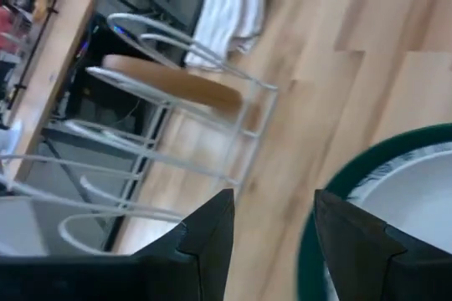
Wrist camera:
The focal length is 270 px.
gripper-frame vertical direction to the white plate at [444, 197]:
Down
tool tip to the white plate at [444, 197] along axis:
4 inches
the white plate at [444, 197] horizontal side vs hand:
Right
